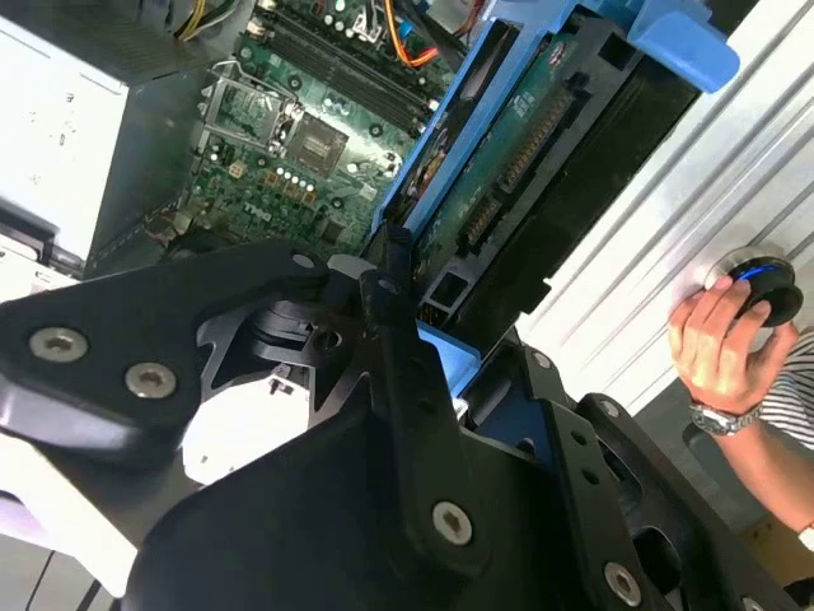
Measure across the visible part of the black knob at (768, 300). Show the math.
Physical size ≈ 6.3 cm
Edges: (758, 258), (775, 326)
Size in the image = sqrt((775 - 758)^2 + (326 - 258)^2) = 70 px
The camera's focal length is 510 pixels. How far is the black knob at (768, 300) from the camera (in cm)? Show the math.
Depth = focal length * physical size / size in the image = 510 * 6.3 / 70 = 45.9 cm
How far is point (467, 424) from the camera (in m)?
0.13
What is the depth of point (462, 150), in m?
0.14
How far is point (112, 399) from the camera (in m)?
0.06
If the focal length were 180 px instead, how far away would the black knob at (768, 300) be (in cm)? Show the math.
Depth = focal length * physical size / size in the image = 180 * 6.3 / 70 = 16.2 cm
